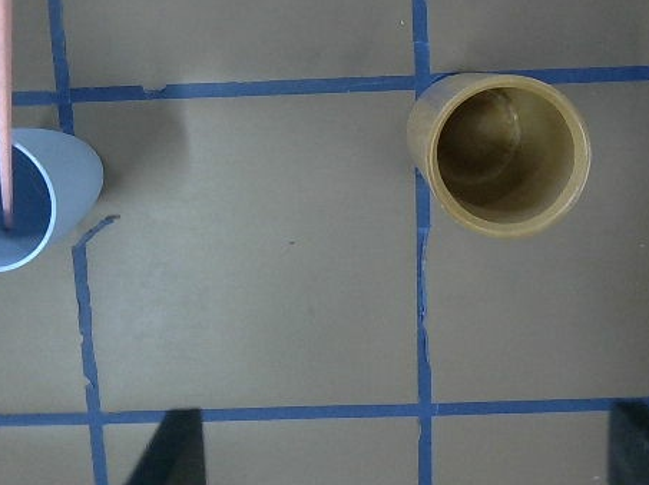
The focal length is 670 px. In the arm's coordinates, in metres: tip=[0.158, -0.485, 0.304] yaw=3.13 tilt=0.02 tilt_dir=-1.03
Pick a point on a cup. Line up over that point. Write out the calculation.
Cup: at (58, 170)
Where the gripper would land: (375, 219)
Gap right in the image ~ -0.180 m
Gap up in the image ~ 0.045 m
Image right, in the arm's axes = (cos(yaw), sin(yaw)) = (cos(3.13), sin(3.13)) = (-1.000, 0.012)
Image up, in the arm's axes = (-sin(yaw), cos(yaw)) = (-0.012, -1.000)
Move = gap right * image right + gap up * image up = -0.180 * (-1.000, 0.012) + 0.045 * (-0.012, -1.000) = (0.179, -0.047) m
Target = tip + move = (0.158, -0.485) + (0.179, -0.047) = (0.337, -0.532) m
Length of the move = sqrt(0.179**2 + (-0.047)**2) = 0.185 m
Already lined up (within 0.02 m)? 0.185 >= 0.02, so no
